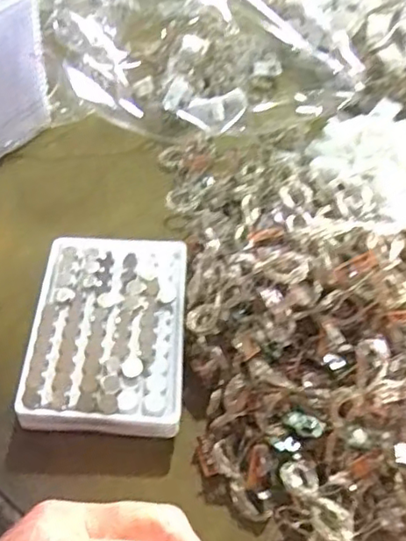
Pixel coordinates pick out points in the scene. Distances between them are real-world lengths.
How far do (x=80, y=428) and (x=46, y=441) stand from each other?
0.022 meters

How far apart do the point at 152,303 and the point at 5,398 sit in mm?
108

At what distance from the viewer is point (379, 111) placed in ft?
1.600

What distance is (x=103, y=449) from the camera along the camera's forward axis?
0.355 meters

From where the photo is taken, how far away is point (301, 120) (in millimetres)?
497

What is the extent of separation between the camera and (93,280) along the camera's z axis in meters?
0.394

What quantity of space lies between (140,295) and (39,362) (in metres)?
0.077

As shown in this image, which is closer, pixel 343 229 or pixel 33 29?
pixel 343 229

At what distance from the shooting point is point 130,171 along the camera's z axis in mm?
504

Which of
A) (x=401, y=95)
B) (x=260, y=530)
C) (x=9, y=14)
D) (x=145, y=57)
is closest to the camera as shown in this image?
(x=260, y=530)

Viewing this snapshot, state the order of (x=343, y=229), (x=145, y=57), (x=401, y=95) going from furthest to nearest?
(x=145, y=57) > (x=401, y=95) > (x=343, y=229)

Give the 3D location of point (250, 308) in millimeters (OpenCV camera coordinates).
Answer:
(28, 22, 369)

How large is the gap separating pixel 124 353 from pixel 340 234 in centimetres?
15.1

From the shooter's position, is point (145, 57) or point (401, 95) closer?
point (401, 95)

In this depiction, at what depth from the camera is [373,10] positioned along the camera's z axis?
0.521 metres

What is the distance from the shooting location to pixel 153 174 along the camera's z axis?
19.62 inches

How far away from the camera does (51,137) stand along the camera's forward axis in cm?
51.9

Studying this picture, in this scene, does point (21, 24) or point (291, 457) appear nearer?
point (291, 457)

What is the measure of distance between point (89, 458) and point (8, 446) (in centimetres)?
4.8

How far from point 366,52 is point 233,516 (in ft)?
1.294

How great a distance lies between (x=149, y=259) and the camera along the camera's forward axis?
409 mm

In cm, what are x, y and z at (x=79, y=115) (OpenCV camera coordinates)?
(-11.5, -14.4, 53.0)

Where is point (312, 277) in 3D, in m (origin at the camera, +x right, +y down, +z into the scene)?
(0.066, 0.003, 0.371)
